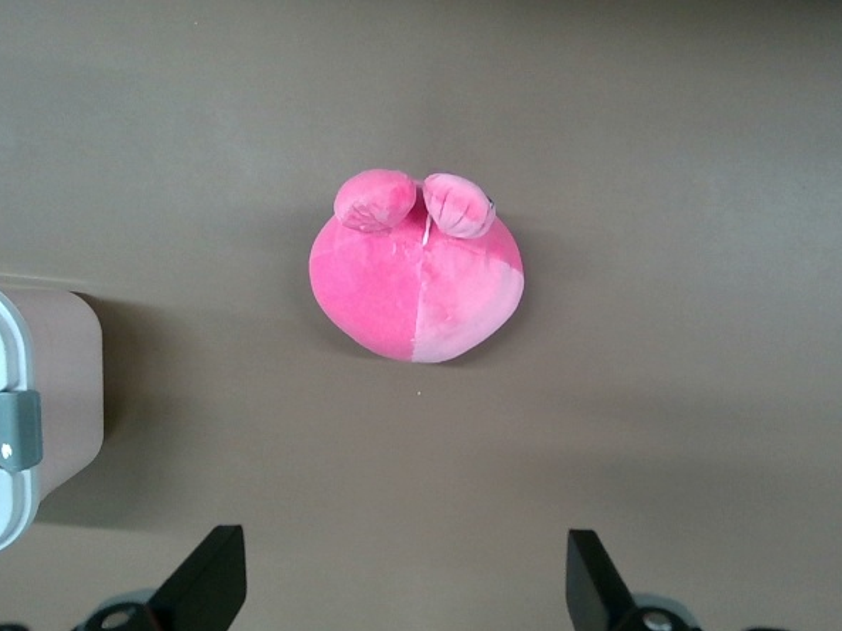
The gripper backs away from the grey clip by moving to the right.
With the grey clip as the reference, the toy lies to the right in the picture.
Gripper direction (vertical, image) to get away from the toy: down.
